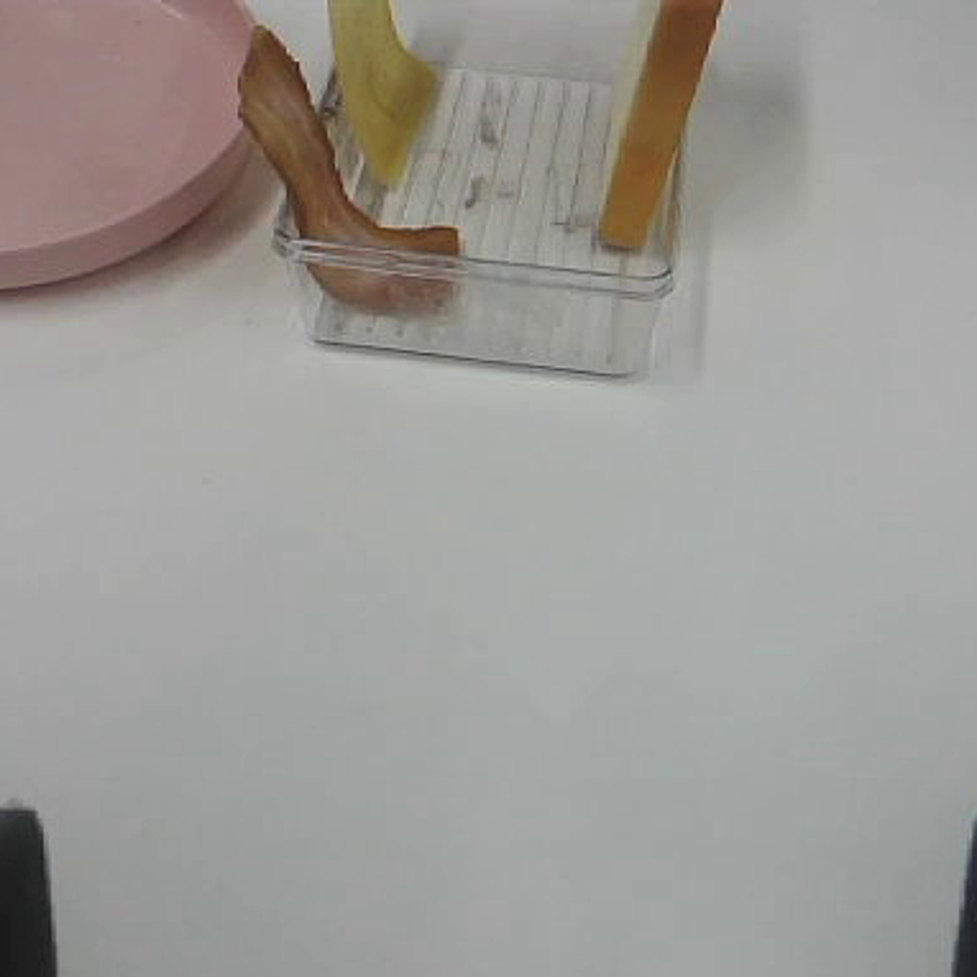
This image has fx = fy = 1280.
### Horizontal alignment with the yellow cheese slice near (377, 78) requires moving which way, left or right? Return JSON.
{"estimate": "left"}

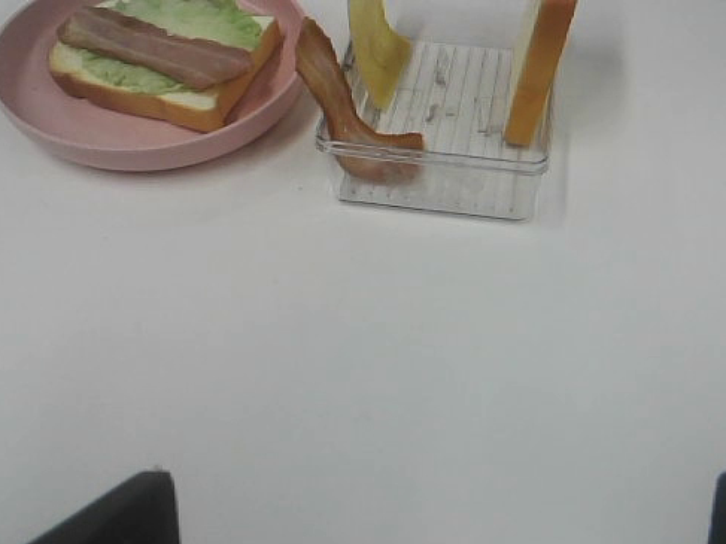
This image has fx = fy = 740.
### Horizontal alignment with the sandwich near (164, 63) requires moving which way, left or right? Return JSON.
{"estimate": "left"}

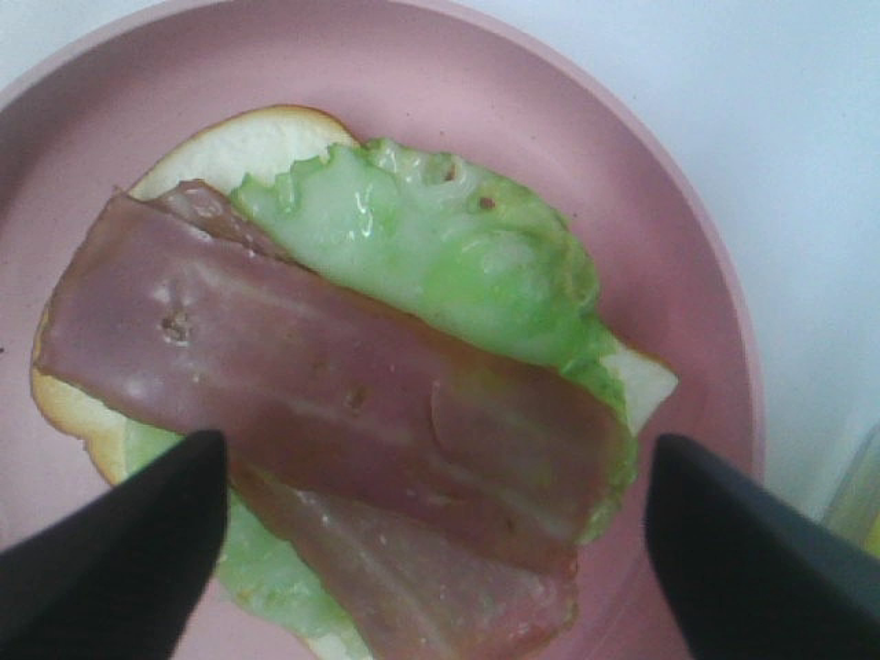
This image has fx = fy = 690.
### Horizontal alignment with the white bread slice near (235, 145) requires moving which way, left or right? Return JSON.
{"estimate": "left"}

